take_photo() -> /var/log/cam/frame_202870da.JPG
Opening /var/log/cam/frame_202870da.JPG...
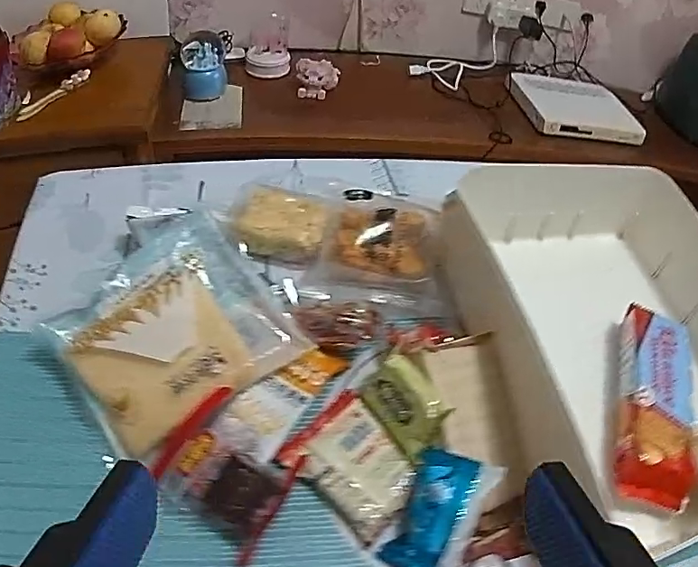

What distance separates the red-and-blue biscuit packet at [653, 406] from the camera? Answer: Approximately 35.0 centimetres
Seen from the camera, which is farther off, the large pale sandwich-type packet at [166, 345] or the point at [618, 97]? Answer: The point at [618, 97]
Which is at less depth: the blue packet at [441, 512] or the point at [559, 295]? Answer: The blue packet at [441, 512]
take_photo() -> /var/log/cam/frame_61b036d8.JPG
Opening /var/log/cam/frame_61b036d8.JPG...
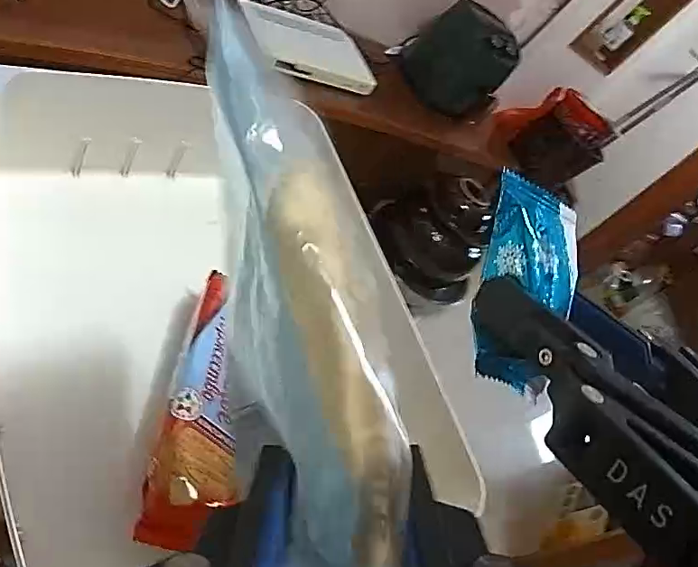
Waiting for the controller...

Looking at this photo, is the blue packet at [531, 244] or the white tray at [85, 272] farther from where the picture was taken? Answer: The white tray
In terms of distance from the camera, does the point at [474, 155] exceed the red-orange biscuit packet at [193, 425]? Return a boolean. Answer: True
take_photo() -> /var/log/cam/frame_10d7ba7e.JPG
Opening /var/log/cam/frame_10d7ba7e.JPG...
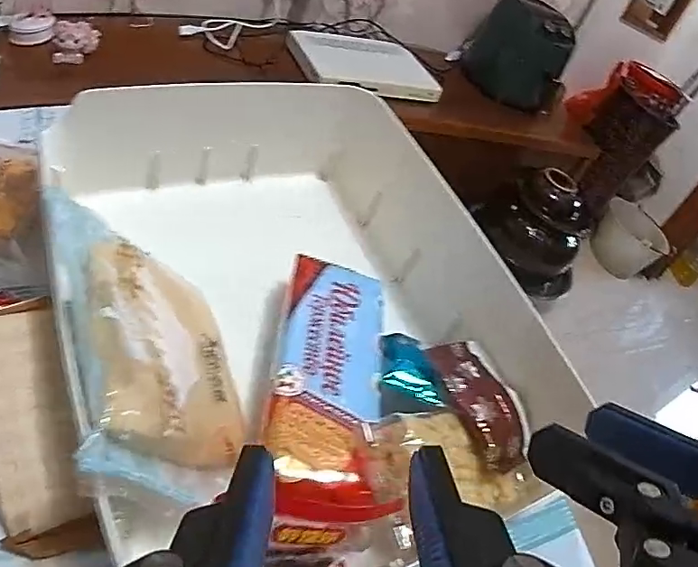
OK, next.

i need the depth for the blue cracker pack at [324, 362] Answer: Approximately 29.0 centimetres
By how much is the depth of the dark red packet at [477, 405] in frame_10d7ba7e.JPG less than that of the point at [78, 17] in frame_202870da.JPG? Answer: 68.9 centimetres
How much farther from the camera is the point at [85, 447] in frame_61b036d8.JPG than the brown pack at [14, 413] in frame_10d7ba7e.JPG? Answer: 4.2 centimetres
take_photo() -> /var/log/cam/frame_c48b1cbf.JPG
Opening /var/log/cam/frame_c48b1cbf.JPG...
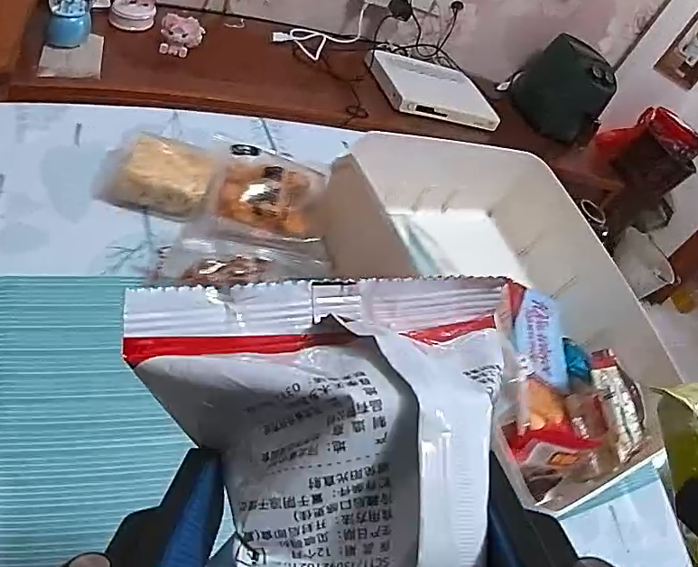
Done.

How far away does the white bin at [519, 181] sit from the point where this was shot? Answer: Approximately 55.7 centimetres
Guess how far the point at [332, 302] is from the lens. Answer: Approximately 10.0 centimetres
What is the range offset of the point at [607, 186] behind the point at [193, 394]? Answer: Approximately 155.8 centimetres
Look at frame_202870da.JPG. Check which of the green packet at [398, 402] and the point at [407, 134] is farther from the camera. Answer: The point at [407, 134]
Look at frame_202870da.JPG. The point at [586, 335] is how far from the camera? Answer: Approximately 43.8 centimetres
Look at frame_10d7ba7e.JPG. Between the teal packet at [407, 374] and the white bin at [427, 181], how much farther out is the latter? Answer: Approximately 6.0 centimetres
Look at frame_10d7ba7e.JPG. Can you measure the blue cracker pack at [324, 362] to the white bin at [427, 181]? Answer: Approximately 14.7 centimetres
